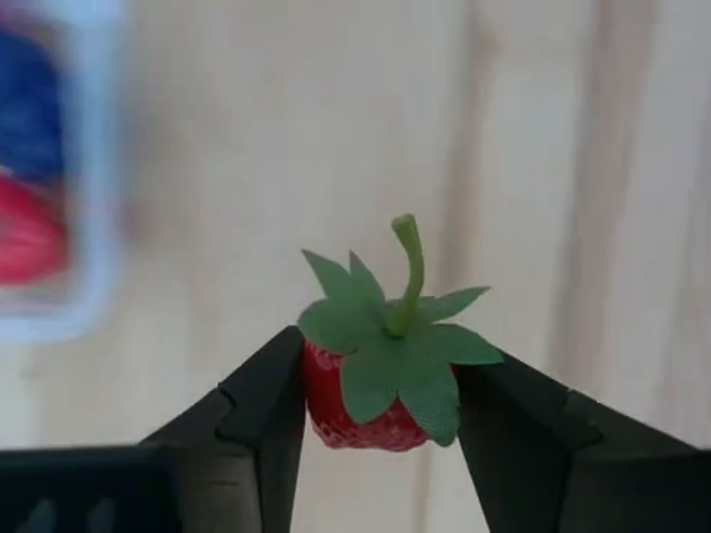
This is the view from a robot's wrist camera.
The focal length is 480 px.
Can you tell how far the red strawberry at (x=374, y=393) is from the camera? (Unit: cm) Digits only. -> 8.3
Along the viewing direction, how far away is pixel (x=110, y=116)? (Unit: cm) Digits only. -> 20.5
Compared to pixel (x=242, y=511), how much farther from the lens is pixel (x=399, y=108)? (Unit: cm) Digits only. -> 14.0
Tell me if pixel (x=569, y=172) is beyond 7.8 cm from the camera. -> Yes.
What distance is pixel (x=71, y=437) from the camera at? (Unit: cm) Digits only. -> 22.4
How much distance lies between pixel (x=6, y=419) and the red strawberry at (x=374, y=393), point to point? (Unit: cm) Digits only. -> 23.1
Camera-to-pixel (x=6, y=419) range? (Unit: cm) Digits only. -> 22.6
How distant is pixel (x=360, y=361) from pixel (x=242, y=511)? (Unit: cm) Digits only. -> 3.7
